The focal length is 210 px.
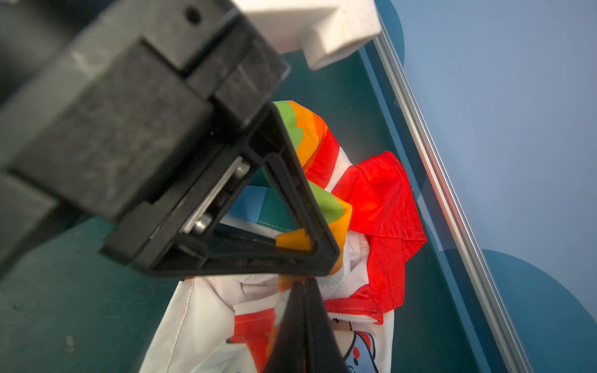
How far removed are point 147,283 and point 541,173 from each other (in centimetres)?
59.3

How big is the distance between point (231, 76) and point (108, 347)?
244 millimetres

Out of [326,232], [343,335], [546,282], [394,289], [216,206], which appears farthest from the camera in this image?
[546,282]

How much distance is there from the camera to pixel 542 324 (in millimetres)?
366

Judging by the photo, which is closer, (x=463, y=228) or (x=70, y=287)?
(x=70, y=287)

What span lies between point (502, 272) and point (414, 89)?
406 millimetres

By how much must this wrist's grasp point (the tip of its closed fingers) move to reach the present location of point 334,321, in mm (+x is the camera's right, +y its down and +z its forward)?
(43, 116, 155)

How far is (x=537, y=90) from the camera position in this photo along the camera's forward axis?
359 millimetres

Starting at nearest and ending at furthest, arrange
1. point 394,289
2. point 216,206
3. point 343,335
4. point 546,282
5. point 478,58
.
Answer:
point 216,206 → point 343,335 → point 394,289 → point 546,282 → point 478,58

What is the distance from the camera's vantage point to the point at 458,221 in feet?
1.367

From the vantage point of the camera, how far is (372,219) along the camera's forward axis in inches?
13.17

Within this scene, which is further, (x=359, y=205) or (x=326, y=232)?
(x=359, y=205)

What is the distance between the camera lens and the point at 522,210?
0.379m

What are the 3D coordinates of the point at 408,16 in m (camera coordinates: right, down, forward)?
(0.273, -0.364, 0.522)

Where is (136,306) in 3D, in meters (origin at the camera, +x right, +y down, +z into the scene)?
(-0.147, 0.113, 0.188)

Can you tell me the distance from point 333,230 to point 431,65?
1.779 ft

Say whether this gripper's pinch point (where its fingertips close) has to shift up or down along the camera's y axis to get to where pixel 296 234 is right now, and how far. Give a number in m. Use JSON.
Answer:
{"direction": "up", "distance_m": 0.021}

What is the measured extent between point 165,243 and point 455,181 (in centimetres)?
55.2

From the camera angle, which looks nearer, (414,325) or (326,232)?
(326,232)

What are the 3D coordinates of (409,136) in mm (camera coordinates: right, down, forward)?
(274, -84, 522)

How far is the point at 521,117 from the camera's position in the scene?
375 mm

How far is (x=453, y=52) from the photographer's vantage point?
1.485 feet

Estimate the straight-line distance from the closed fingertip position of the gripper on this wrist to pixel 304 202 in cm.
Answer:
3.8

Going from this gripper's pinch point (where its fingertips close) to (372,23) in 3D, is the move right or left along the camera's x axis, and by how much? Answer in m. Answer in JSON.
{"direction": "right", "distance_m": 0.035}

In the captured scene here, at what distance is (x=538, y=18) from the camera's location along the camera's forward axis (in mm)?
353

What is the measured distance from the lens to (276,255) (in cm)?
9.1
